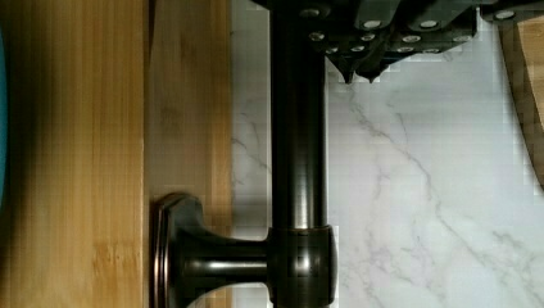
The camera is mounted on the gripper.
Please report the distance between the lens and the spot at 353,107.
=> 28.1cm
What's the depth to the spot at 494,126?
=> 27.1cm
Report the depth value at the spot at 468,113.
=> 27.3cm
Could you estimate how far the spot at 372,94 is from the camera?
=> 28.1cm
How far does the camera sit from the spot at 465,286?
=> 26.8cm
